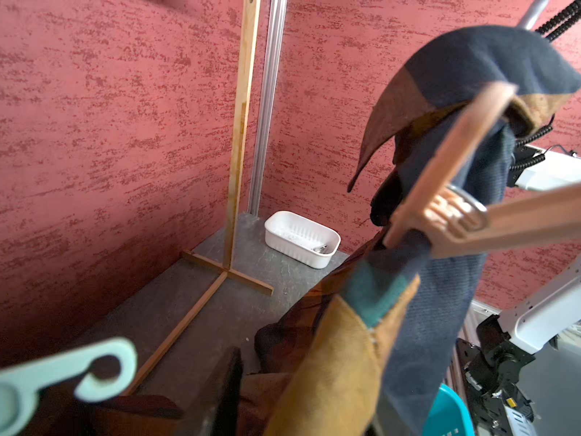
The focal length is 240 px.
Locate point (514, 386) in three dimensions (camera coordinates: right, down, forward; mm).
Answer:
(516, 362, 566)

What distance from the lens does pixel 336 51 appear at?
70.6 cm

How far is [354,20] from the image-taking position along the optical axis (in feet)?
2.174

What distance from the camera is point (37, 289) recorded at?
1.254 ft

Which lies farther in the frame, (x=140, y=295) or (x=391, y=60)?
(x=391, y=60)

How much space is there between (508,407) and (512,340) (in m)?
0.171

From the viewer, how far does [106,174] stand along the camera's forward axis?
1.374ft

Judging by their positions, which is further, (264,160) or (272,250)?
(264,160)

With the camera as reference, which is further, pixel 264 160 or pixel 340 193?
pixel 264 160

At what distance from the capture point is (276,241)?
0.786m

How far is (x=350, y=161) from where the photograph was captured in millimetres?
801

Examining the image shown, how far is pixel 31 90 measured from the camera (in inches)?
11.72

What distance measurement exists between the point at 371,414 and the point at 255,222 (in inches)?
34.74

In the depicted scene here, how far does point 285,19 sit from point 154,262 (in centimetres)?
74.0

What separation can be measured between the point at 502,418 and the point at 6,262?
0.887 metres

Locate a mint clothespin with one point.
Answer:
(31, 380)

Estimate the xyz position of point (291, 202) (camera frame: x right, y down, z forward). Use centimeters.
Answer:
(0.3, -5.5, 94.6)

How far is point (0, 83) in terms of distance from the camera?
0.274 meters
